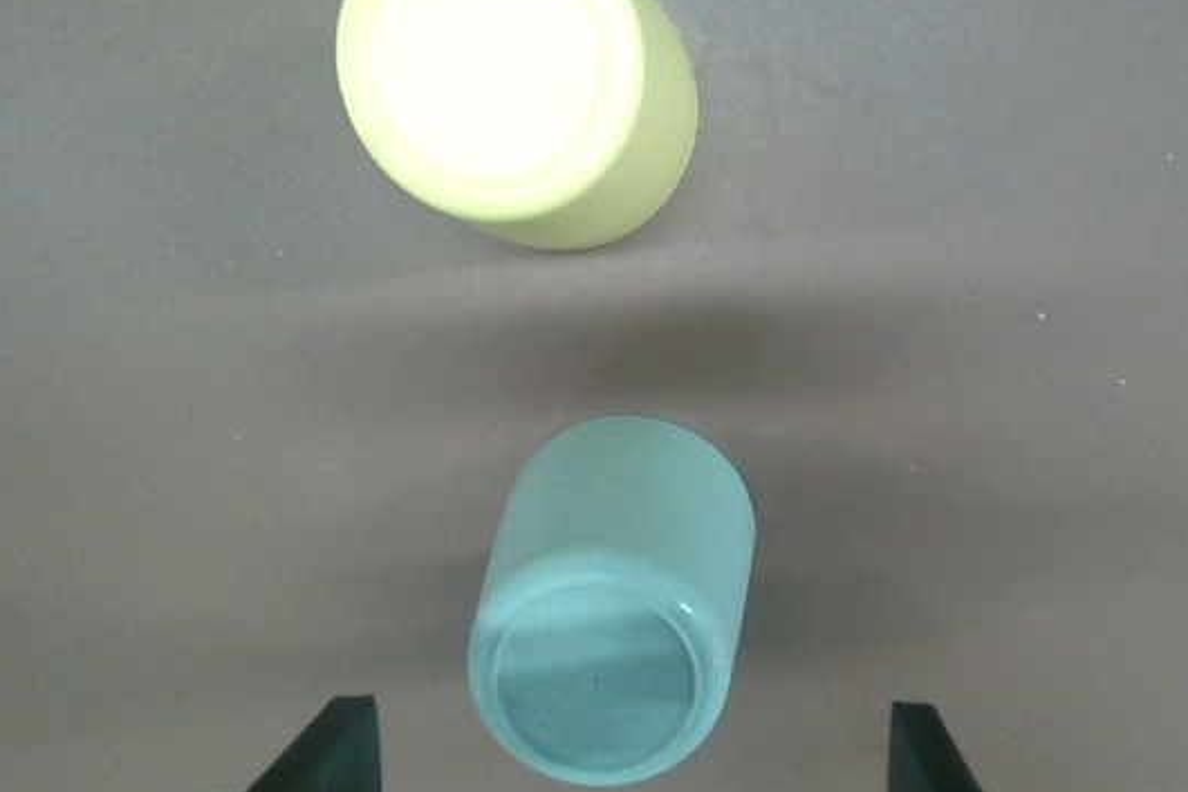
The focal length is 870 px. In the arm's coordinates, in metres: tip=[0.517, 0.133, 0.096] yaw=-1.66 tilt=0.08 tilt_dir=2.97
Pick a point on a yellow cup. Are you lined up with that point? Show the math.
Yellow cup: at (518, 84)
Spot straight below the gripper: (648, 674)
Error right in the image ~ -0.020 m
Error up in the image ~ 0.118 m
Image right, in the arm's axes = (cos(yaw), sin(yaw)) = (cos(-1.66), sin(-1.66)) = (-0.089, -0.996)
Image up, in the arm's axes = (-sin(yaw), cos(yaw)) = (0.996, -0.089)
Move = error right * image right + error up * image up = -0.020 * (-0.089, -0.996) + 0.118 * (0.996, -0.089) = (0.119, 0.009) m
New position = tip + move = (0.517, 0.133) + (0.119, 0.009) = (0.636, 0.142) m
Length of the move = sqrt(0.119**2 + 0.009**2) = 0.119 m
Lined up (within 0.02 m)? 0.119 >= 0.02, so no
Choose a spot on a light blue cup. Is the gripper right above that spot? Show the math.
Light blue cup: at (617, 577)
Spot straight below the gripper: (648, 674)
Error right in the image ~ -0.005 m
Error up in the image ~ 0.023 m
Image right, in the arm's axes = (cos(yaw), sin(yaw)) = (cos(-1.66), sin(-1.66)) = (-0.089, -0.996)
Image up, in the arm's axes = (-sin(yaw), cos(yaw)) = (0.996, -0.089)
Move = error right * image right + error up * image up = -0.005 * (-0.089, -0.996) + 0.023 * (0.996, -0.089) = (0.023, 0.003) m
New position = tip + move = (0.517, 0.133) + (0.023, 0.003) = (0.540, 0.136) m
Length of the move = sqrt(0.023**2 + 0.003**2) = 0.023 m
Lined up (within 0.02 m)? 0.023 >= 0.02, so no
